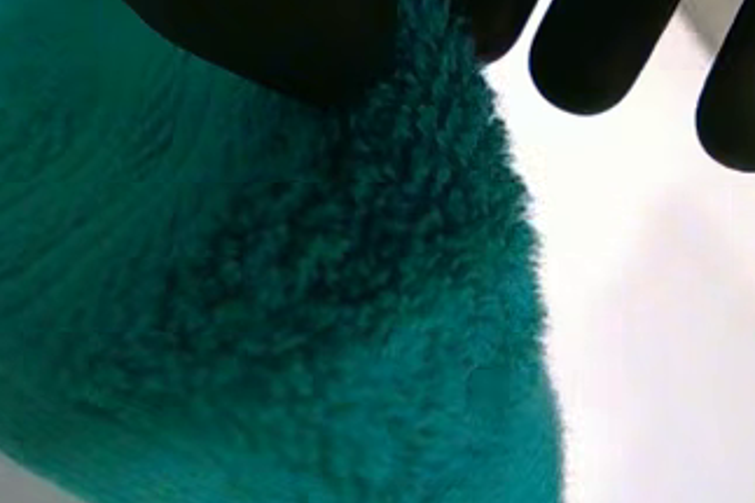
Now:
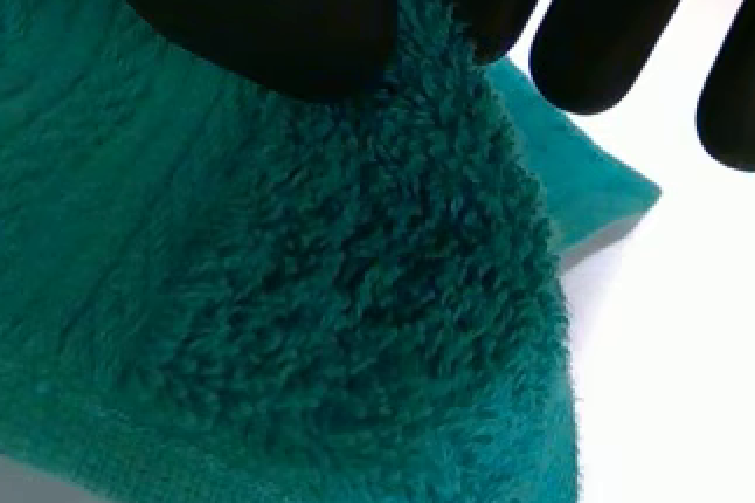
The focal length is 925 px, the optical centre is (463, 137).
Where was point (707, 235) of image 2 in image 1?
[552, 279]
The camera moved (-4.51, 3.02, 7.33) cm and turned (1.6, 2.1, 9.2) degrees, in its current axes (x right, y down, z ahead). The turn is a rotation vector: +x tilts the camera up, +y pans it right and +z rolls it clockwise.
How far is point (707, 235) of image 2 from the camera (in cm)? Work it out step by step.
In image 1: (552, 279)
Lens distortion: small
Without the rotation = (552, 279) rotated by (-1.6, -2.1, -9.2) degrees = (542, 292)
Disparity in x = 542 - 707 = -165 px
Pixels from centre = 542 - 463 = 79 px
Depth = (focal length * move right - pixels from centre * move ahead) / disparity = (925 * (-4.51) - 79 * 7.33) / (-165) = (-4171.75 - 579.07) / (-165) = -4750.82 / (-165) = 28.8 cm
